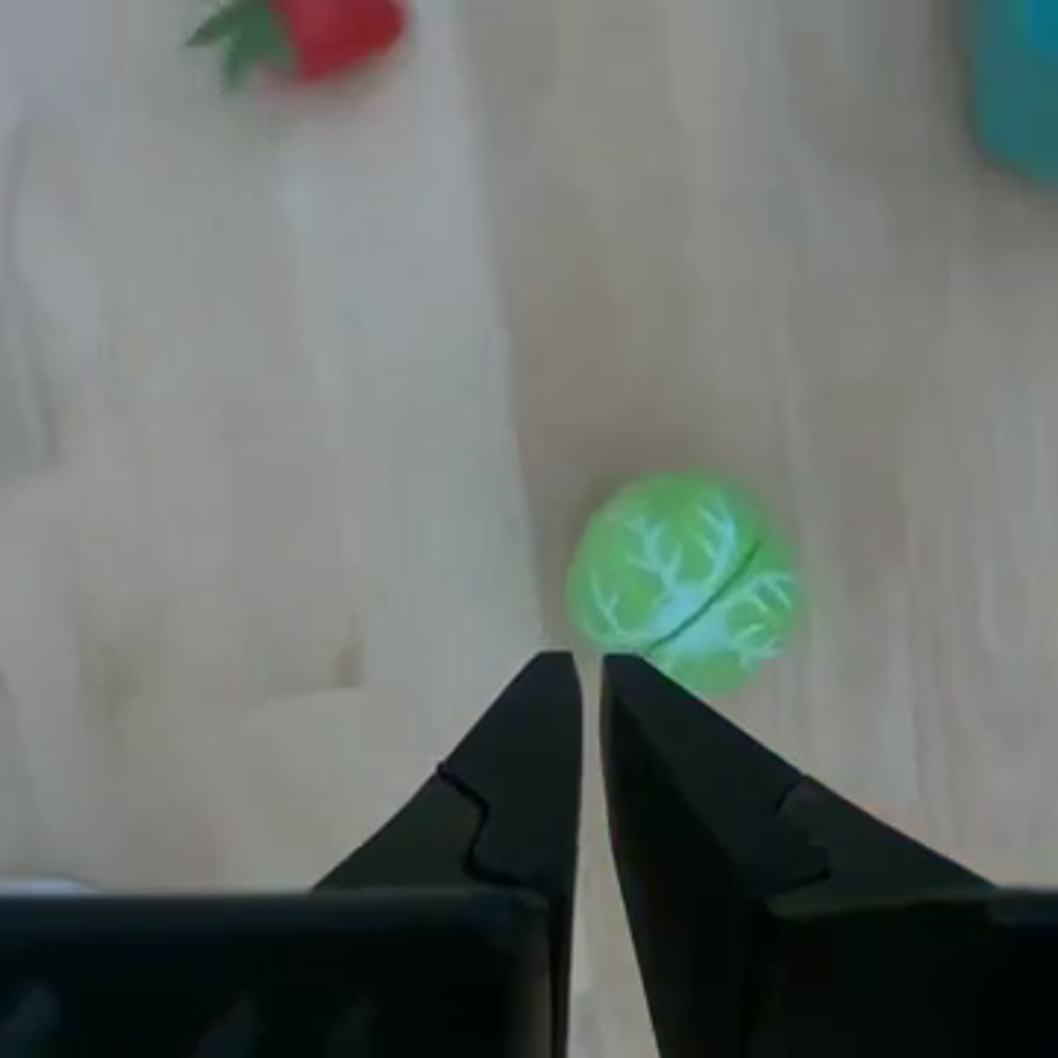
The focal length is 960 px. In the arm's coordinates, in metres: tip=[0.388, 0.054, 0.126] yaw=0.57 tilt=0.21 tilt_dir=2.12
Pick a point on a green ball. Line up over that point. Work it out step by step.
Green ball: pixel (683, 577)
Going straight down, the gripper lands at: (551, 540)
Error right in the picture ≈ 0.026 m
Error up in the picture ≈ -0.002 m
Picture right, in the arm's axes = (cos(yaw), sin(yaw)) = (cos(0.57), sin(0.57)) = (0.842, 0.540)
Picture up, in the arm's axes = (-sin(yaw), cos(yaw)) = (-0.540, 0.842)
Move = error right × picture right + error up × picture up = 0.026 × (0.842, 0.540) + (-0.002) × (-0.540, 0.842) = (0.023, 0.012) m
Goal = tip + move = (0.388, 0.054) + (0.023, 0.012) = (0.411, 0.066) m
Distance to move = √(0.023² + 0.012²) = 0.026 m
Lined up already (within 0.02 m)? 0.026 ≥ 0.02, so no
